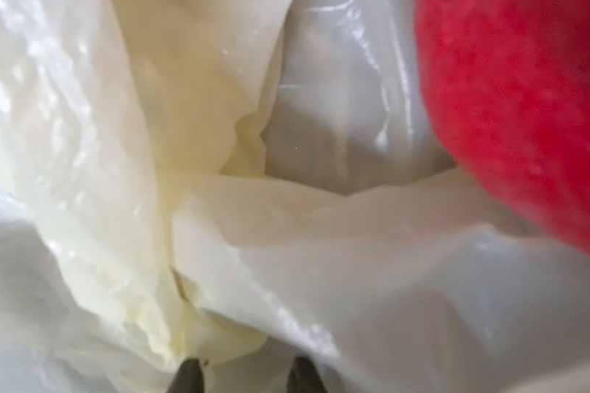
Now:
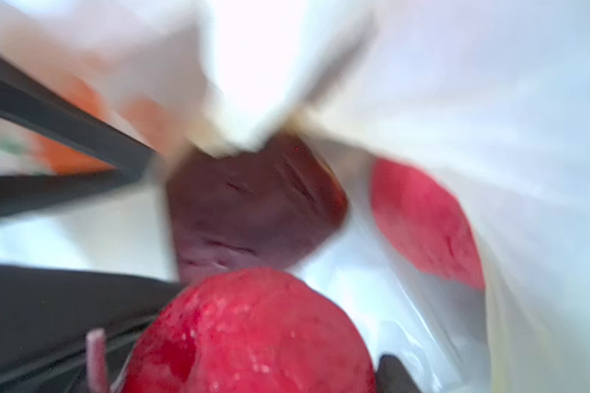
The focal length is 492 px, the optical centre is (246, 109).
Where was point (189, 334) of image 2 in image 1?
moved
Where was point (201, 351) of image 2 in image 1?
moved
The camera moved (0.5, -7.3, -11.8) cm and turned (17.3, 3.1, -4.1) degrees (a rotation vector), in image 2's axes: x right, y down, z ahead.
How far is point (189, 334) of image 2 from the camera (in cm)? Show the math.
Match in image 1: it moved, so can't triangulate
Depth ≈ 8.3 cm
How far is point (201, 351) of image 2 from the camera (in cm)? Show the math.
Match in image 1: it moved, so can't triangulate
Depth ≈ 8.0 cm
